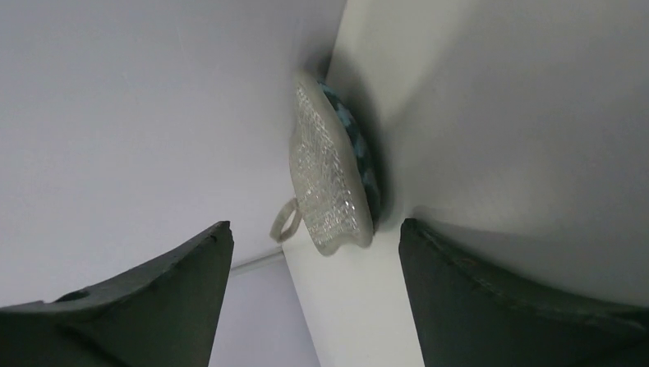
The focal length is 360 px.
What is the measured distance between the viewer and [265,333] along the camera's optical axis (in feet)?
2.796

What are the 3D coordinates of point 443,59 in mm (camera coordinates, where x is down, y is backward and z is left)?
(-37, -107, -36)

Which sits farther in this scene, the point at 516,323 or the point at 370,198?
the point at 370,198

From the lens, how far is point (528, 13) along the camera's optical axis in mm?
76

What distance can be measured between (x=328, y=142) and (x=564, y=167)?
0.101 metres

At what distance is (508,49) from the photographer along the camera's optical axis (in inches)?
3.29

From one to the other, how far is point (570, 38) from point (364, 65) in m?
0.100

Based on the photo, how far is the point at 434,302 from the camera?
10.7 centimetres

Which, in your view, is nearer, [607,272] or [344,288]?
[607,272]

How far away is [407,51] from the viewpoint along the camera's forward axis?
12.4 centimetres

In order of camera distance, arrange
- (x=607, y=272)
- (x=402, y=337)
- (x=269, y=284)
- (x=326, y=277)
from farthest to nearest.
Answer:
(x=269, y=284), (x=326, y=277), (x=402, y=337), (x=607, y=272)

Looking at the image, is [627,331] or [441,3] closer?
[627,331]

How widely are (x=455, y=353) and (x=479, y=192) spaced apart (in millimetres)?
46

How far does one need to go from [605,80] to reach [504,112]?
0.084 feet

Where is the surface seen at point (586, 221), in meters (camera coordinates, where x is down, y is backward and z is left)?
(0.008, -0.076, -0.057)

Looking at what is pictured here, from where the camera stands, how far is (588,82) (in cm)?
6.8

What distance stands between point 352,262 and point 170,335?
0.196 meters

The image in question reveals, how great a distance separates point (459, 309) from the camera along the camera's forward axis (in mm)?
88

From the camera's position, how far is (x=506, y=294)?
0.240 feet

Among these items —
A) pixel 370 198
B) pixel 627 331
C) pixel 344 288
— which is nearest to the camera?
pixel 627 331

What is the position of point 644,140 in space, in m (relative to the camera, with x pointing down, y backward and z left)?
(-0.007, -0.062, -0.056)

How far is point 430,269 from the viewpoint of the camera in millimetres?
110
